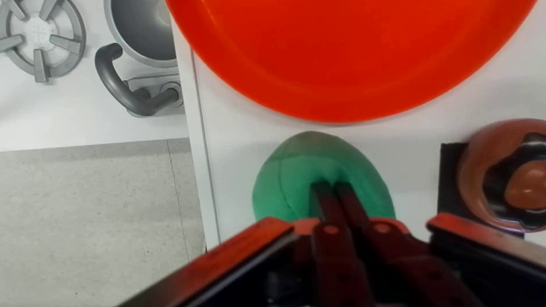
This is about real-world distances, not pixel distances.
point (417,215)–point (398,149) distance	4 cm
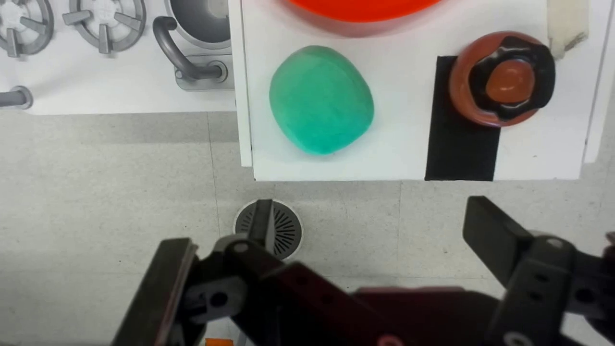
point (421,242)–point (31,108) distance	108 cm
